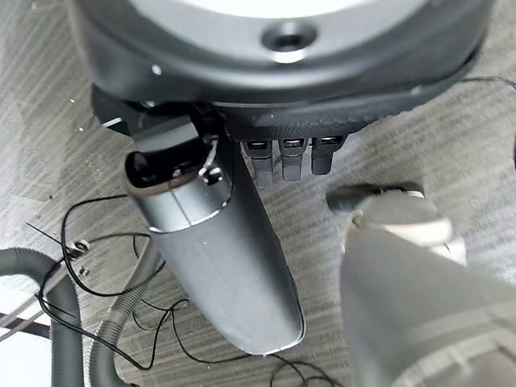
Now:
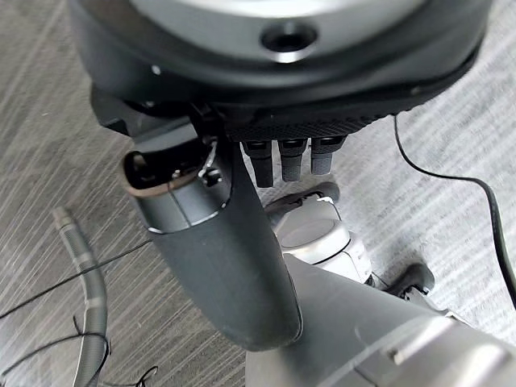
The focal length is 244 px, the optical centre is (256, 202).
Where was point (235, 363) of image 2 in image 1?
hidden
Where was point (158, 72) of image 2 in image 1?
on the gripper
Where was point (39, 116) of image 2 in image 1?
hidden
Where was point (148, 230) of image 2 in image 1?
on the gripper
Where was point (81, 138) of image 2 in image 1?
hidden
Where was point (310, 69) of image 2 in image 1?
on the gripper
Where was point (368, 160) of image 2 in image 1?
[466, 179]
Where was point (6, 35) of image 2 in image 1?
out of view
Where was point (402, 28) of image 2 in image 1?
on the gripper
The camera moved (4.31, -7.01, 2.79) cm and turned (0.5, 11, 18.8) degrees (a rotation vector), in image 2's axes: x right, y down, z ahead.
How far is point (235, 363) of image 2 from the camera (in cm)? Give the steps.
Same point in image 1: hidden, so can't triangulate
Depth ≈ 68.8 cm
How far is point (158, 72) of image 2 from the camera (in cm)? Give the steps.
Same point in image 1: it moves with the camera, so can't triangulate
Depth ≈ 4.7 cm
